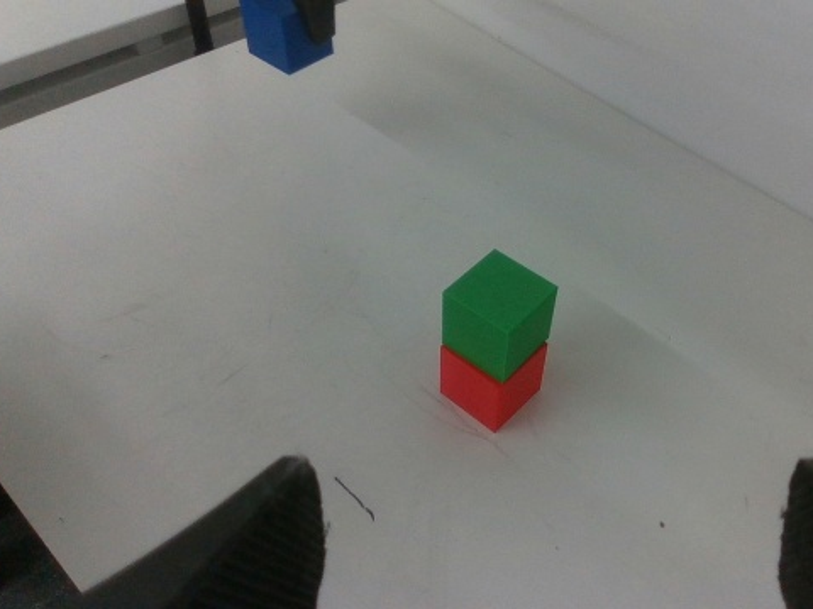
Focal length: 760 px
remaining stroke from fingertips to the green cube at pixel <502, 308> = 0.318 m
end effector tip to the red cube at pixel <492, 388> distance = 0.362 m
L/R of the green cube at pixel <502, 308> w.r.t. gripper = left
